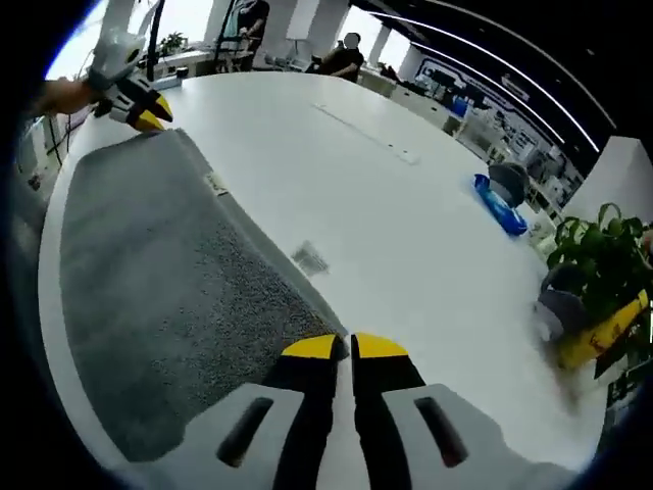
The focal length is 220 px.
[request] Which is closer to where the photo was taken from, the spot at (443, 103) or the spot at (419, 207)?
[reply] spot at (419, 207)
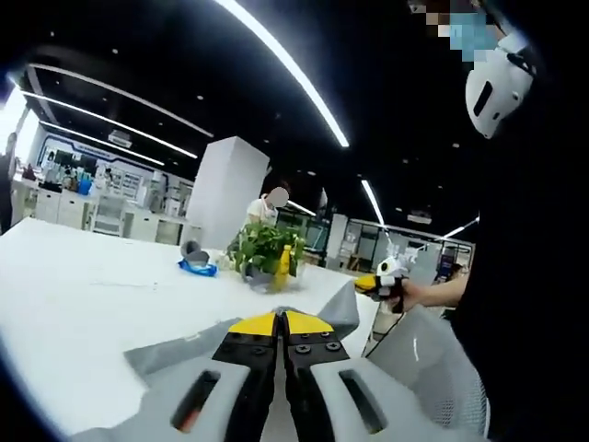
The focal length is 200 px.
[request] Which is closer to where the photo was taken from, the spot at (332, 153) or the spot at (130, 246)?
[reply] spot at (130, 246)
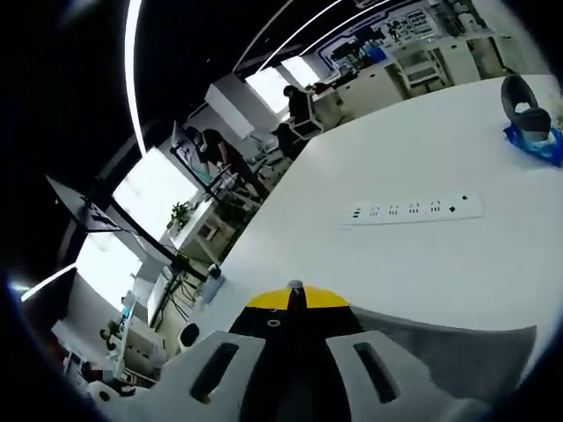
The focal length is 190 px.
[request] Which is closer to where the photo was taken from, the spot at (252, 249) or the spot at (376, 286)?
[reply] spot at (376, 286)
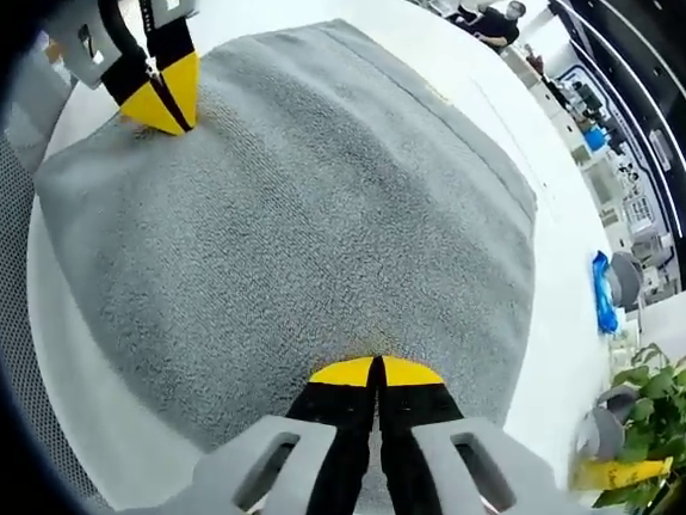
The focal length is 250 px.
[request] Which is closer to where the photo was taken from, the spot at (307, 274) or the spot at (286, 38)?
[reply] spot at (307, 274)
